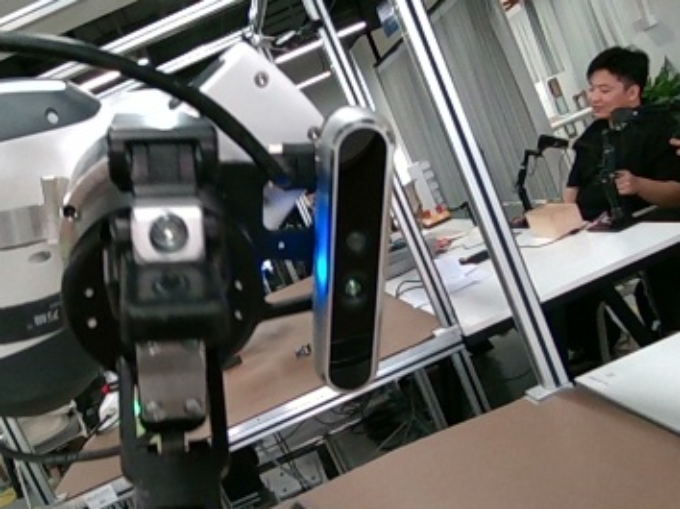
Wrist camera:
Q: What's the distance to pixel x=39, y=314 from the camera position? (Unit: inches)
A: 11.1
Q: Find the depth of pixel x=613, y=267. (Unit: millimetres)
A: 2164
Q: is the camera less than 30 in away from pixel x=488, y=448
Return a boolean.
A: False
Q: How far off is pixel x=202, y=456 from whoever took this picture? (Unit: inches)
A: 8.8
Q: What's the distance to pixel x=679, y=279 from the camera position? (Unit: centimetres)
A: 238.8
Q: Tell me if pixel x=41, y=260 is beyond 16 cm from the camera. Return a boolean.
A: True
